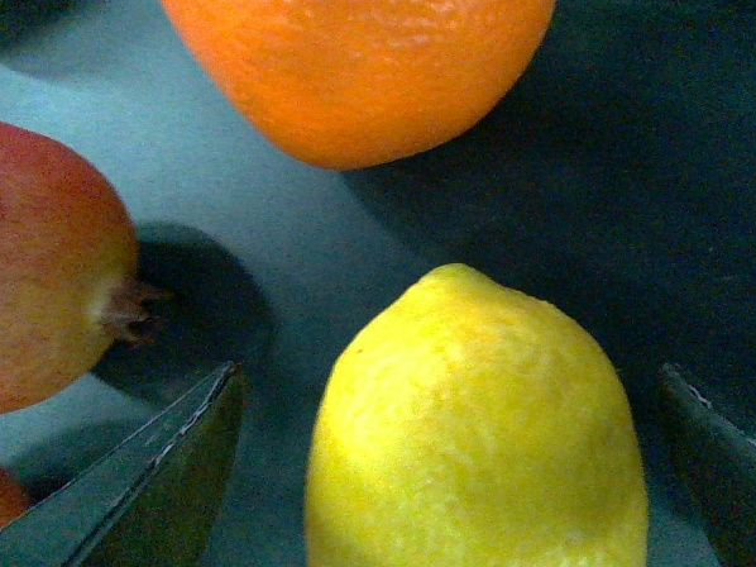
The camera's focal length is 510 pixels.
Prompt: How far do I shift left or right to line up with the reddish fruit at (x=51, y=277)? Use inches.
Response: 3.1 in left

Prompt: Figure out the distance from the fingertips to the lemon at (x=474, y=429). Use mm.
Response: ~31 mm

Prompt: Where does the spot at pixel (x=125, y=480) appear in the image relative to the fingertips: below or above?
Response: below

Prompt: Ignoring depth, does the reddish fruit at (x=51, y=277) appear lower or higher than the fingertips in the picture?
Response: higher

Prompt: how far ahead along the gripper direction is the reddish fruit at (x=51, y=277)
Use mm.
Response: ~11 mm

